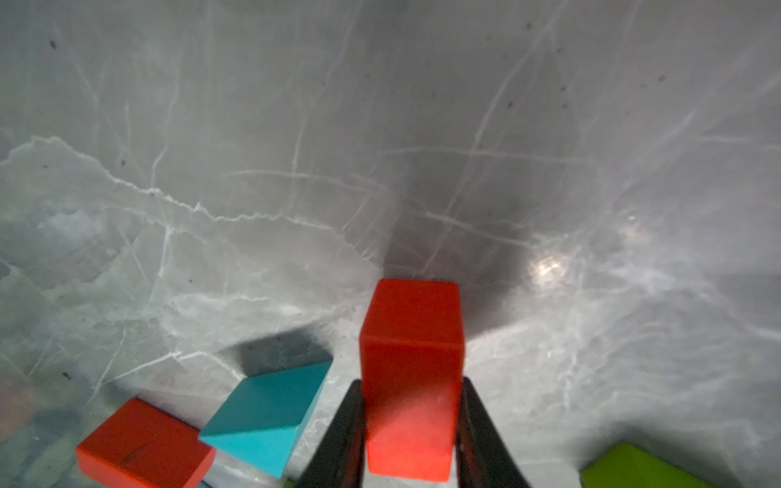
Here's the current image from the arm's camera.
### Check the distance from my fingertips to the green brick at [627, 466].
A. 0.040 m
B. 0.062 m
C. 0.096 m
C.

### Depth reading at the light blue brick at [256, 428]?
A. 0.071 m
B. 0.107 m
B.

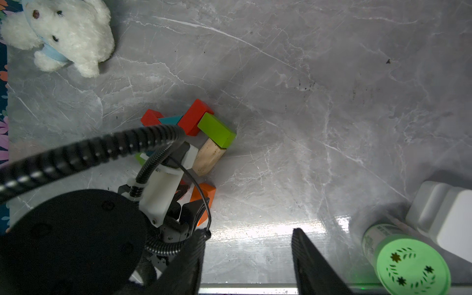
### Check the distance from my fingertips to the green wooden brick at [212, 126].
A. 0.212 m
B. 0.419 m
A.

